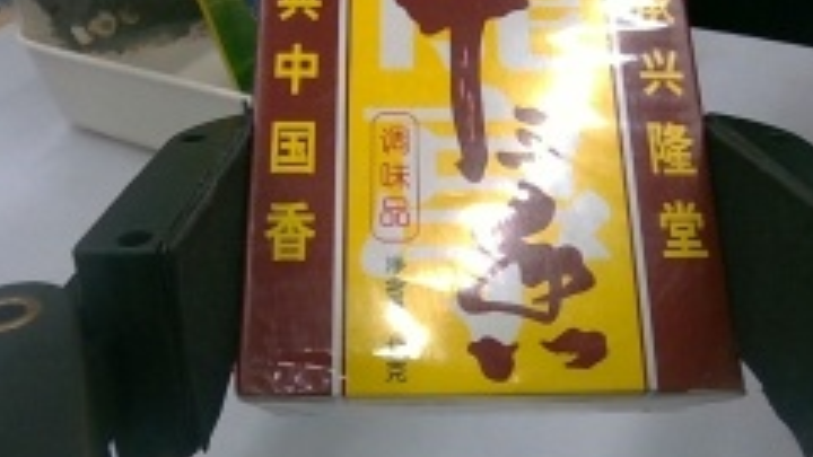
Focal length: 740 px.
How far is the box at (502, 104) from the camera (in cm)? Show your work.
Physical size: about 5.3 cm
Edge pixels: (255, 104), (699, 104)
Size in the image = 699 - 255 = 444 px
Distance from the camera = focal length * physical size / size in the image = 740 * 5.3 / 444 = 8.8 cm
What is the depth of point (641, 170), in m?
0.085
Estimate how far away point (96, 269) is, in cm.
6.5
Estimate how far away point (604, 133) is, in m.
0.087
